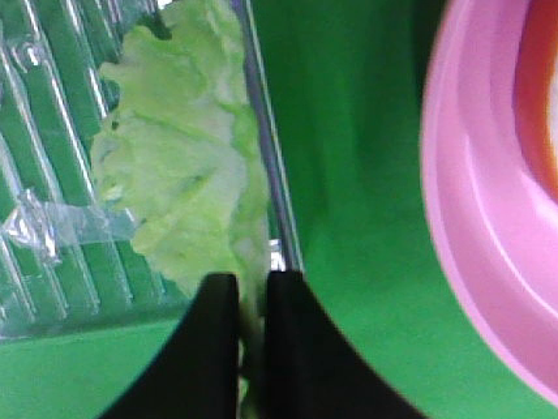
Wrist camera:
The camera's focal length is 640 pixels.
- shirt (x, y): no shirt in view
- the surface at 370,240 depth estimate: 19.8 cm
